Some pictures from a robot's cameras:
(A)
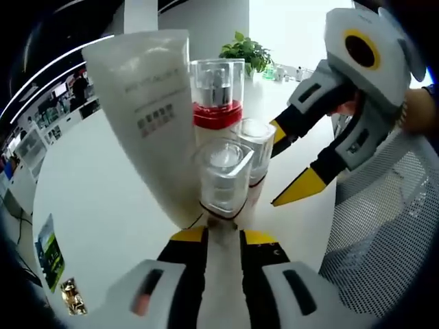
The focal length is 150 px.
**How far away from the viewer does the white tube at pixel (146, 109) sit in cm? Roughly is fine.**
It's about 6 cm away.

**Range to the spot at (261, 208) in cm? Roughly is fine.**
Maybe 18 cm.

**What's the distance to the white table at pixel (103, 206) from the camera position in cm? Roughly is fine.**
It's 18 cm away.

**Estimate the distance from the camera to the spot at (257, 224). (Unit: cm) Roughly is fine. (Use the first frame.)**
Looks like 17 cm.

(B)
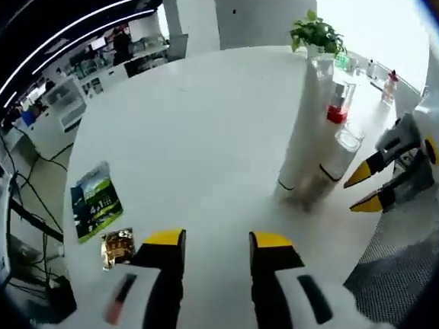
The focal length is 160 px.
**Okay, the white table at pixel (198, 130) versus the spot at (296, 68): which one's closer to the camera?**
The white table at pixel (198, 130) is closer to the camera.

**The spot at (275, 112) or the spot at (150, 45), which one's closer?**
the spot at (275, 112)

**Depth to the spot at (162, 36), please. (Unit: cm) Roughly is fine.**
I'd estimate 240 cm.

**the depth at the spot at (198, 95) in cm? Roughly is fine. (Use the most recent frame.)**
45 cm.

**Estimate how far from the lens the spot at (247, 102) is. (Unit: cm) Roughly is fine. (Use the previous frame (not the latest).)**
Roughly 48 cm from the viewpoint.

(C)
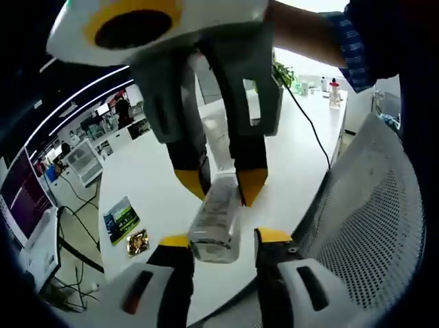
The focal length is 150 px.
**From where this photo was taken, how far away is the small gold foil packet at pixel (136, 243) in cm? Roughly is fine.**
I'd estimate 26 cm.

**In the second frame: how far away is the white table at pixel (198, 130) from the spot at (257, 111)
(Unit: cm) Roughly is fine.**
About 15 cm apart.

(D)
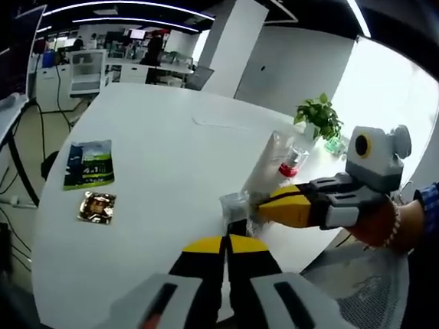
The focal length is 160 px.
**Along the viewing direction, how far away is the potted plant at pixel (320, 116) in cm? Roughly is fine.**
Estimated at 93 cm.

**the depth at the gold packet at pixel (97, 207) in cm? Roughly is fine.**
The depth is 21 cm.

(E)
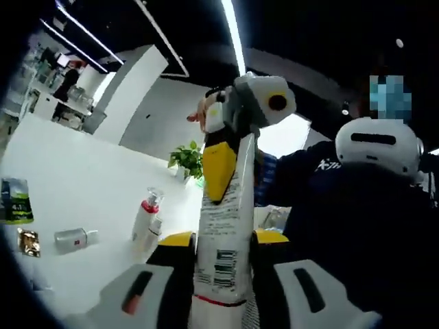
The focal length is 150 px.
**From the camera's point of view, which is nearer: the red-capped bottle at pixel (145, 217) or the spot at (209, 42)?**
Closer: the red-capped bottle at pixel (145, 217)

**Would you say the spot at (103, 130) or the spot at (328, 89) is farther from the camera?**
The spot at (103, 130) is the more distant one.

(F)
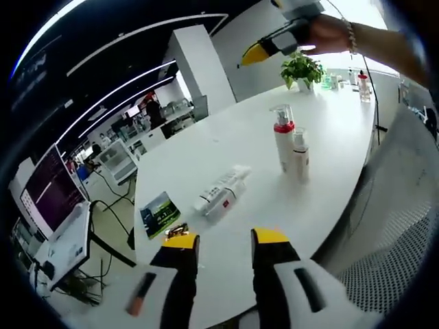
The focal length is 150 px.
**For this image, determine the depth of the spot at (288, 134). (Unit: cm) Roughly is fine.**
The depth is 26 cm.

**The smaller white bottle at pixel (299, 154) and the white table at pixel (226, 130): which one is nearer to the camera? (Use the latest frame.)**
The smaller white bottle is closer to the camera.

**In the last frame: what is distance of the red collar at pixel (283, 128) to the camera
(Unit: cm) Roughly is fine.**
Estimated at 26 cm.

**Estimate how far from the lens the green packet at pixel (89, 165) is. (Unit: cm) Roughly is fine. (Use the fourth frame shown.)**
Its depth is about 27 cm.

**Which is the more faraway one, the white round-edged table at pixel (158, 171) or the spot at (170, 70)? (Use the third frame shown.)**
The white round-edged table at pixel (158, 171).

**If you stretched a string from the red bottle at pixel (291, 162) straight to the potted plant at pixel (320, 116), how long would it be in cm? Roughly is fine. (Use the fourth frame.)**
Straight line: 94 cm.

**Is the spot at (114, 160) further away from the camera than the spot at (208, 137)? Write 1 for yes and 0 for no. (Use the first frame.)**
1

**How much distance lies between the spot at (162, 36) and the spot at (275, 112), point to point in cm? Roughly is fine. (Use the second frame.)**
Approximately 352 cm.

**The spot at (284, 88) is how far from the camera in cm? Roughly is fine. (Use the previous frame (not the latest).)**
The depth is 14 cm.

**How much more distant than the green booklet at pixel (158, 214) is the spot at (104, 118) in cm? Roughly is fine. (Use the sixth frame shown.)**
Roughly 374 cm.

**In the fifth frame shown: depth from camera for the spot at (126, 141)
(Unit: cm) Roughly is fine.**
It's 321 cm away.

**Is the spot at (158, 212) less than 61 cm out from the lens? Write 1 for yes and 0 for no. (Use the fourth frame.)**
1

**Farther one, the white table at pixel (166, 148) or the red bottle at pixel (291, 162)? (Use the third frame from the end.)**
The white table sits farther back.

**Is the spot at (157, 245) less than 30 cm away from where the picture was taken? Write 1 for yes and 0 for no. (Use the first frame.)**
1

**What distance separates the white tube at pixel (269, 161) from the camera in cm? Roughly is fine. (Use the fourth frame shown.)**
I'd estimate 22 cm.

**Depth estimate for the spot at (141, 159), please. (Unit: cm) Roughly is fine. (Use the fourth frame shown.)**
The camera is 35 cm from the spot at (141, 159).

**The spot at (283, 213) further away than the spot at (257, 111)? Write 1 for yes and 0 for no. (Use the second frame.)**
0

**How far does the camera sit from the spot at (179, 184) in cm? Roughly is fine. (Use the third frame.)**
Close to 41 cm.

